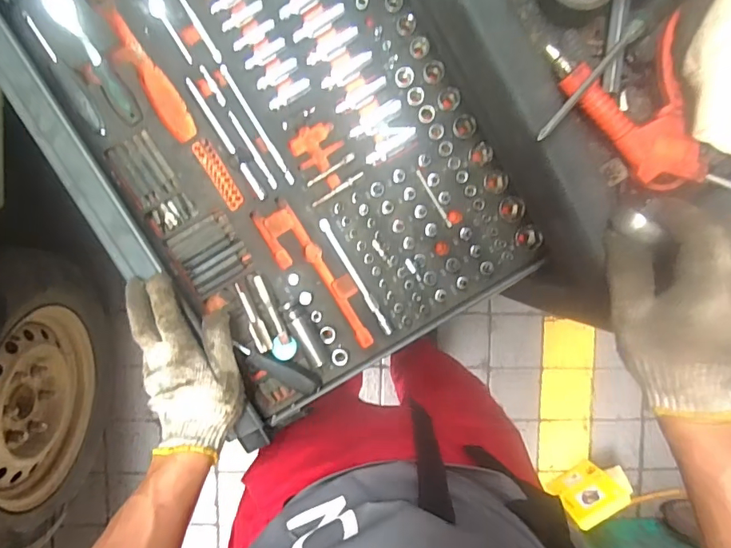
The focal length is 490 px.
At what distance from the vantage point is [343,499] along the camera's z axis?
1.330ft

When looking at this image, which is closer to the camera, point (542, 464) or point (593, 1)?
point (593, 1)

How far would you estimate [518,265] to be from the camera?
55.7 centimetres

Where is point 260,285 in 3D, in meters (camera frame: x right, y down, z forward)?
(-0.118, 0.013, 0.538)

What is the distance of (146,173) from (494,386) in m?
1.140

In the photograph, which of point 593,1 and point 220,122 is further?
point 220,122

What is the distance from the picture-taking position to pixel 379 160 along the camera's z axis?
1.802 ft

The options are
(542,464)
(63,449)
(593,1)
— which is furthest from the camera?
(542,464)

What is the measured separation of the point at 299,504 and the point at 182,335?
0.202m

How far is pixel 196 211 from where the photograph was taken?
540 mm

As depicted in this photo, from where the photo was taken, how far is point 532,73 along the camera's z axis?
376mm

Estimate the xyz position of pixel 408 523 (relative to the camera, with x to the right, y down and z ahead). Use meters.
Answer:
(0.030, 0.174, 0.340)

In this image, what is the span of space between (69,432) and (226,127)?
3.199 feet

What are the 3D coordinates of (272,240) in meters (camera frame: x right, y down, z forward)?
(-0.107, -0.039, 0.558)

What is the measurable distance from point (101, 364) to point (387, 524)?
1148 mm

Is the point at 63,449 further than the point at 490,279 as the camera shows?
Yes

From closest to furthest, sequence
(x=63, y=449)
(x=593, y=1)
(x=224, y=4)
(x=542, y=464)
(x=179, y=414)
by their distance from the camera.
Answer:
(x=593, y=1), (x=179, y=414), (x=224, y=4), (x=63, y=449), (x=542, y=464)

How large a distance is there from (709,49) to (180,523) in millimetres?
553

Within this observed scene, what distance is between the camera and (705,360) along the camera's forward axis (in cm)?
35.0

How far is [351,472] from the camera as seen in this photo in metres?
0.431

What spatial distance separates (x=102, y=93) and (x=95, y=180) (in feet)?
0.342

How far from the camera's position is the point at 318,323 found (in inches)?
21.47

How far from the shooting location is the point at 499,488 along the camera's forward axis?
479mm
